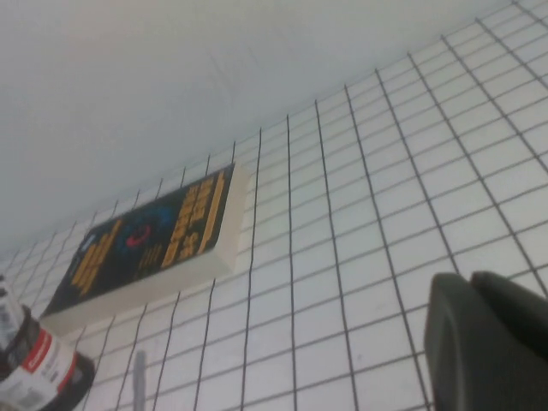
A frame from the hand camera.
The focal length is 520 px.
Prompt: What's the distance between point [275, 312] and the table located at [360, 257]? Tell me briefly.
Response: Roughly 9.1 cm.

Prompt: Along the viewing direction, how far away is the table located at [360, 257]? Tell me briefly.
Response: About 45.8 cm from the camera.

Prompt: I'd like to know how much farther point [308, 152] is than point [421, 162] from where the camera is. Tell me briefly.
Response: It's 14.2 cm farther away.

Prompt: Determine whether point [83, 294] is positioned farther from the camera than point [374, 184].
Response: yes

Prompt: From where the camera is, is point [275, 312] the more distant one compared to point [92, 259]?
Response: no

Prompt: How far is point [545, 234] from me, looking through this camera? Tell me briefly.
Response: Approximately 37.1 cm.

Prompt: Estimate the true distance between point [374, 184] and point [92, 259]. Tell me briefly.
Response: Straight line: 38.7 cm.

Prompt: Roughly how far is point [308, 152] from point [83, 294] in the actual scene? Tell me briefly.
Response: Just about 32.4 cm.

